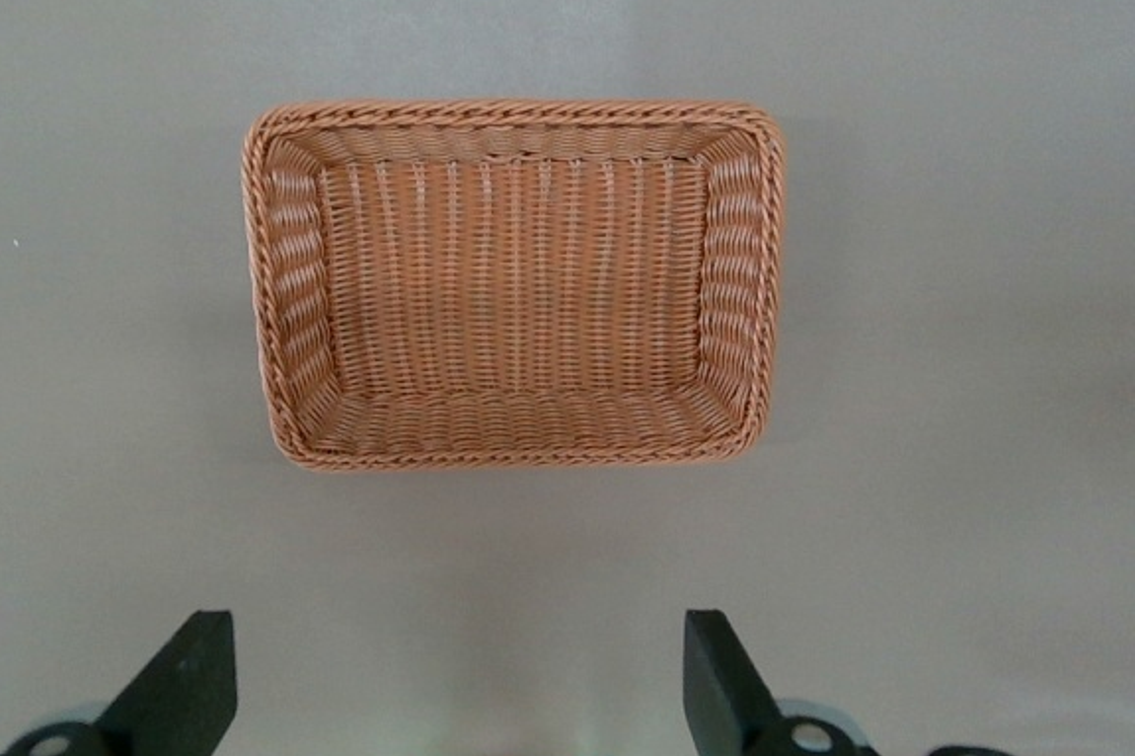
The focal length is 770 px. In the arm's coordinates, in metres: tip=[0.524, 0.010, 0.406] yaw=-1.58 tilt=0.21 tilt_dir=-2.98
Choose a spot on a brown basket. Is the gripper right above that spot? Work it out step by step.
Brown basket: at (496, 281)
Where the gripper would land: (473, 264)
Error right in the picture ≈ 0.016 m
Error up in the picture ≈ -0.013 m
Picture right, in the arm's axes = (cos(yaw), sin(yaw)) = (cos(-1.58), sin(-1.58)) = (-0.009, -1.000)
Picture up, in the arm's axes = (-sin(yaw), cos(yaw)) = (1.000, -0.009)
Move = error right × picture right + error up × picture up = 0.016 × (-0.009, -1.000) + (-0.013) × (1.000, -0.009) = (-0.013, -0.016) m
New position = tip + move = (0.524, 0.010) + (-0.013, -0.016) = (0.511, -0.006) m
Distance to move = √((-0.013)² + (-0.016)²) = 0.021 m
Lined up (within 0.02 m)? 0.021 ≥ 0.02, so no
